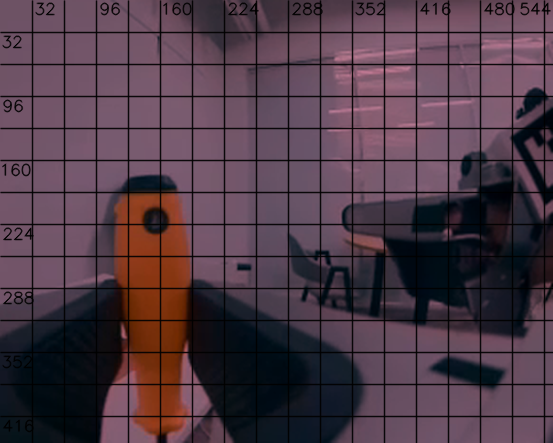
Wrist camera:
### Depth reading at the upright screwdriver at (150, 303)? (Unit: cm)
10.5 centimetres.

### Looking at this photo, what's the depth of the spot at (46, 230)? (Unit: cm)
Around 89.8 centimetres.

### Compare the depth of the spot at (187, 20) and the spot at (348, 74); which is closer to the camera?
The spot at (187, 20), I think.

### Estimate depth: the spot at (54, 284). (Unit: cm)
96.8 centimetres from the camera.

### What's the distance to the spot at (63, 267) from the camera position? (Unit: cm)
About 101.2 centimetres.

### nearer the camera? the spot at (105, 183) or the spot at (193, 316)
The spot at (193, 316).

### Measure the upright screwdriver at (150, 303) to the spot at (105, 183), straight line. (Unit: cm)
I get 137.2 centimetres.

